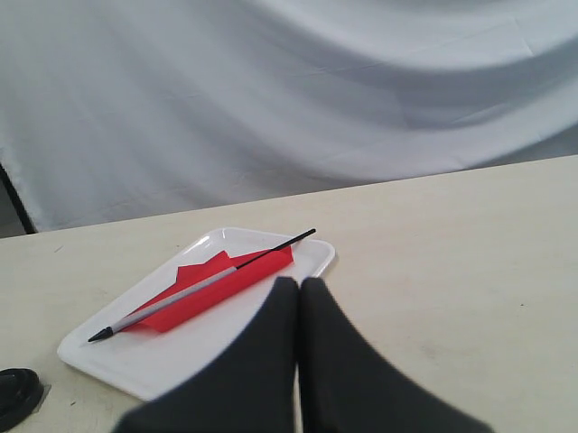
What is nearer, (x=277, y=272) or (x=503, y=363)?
(x=503, y=363)

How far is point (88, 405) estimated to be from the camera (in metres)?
0.380

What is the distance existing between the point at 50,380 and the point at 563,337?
45.0cm

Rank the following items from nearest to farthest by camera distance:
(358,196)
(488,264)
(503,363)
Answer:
(503,363) → (488,264) → (358,196)

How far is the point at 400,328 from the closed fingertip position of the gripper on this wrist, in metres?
0.313

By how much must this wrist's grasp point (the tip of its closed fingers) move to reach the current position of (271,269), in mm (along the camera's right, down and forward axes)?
(-21, 48, 395)

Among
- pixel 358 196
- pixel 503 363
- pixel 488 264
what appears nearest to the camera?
pixel 503 363

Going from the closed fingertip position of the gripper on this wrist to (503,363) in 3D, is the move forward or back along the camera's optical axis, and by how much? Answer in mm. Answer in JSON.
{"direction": "forward", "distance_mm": 232}

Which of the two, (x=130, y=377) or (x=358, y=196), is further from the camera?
(x=358, y=196)

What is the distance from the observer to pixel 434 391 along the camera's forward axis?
34.0 cm

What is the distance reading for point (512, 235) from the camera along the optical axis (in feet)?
1.665

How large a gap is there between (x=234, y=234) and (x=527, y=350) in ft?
1.197

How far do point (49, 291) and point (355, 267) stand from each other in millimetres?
377

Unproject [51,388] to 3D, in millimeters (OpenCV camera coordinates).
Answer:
(-214, 171, 405)

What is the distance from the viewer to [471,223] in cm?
54.6

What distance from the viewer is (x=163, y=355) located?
1.379ft

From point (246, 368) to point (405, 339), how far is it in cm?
35.1

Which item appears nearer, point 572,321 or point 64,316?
point 572,321

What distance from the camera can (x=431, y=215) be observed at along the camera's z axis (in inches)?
22.73

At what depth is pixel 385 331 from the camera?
0.403 meters

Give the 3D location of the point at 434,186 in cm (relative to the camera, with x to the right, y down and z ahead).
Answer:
(21.5, -1.8, 65.3)

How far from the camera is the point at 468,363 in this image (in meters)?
0.359

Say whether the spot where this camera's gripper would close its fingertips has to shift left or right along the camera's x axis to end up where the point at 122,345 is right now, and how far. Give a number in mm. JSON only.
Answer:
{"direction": "left", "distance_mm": 165}

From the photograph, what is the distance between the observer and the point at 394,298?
1.457 ft

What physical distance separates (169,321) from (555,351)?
34.7 centimetres

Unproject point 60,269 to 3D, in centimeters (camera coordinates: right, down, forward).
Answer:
(-30.4, 9.5, 60.3)

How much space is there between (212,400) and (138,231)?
25.43 inches
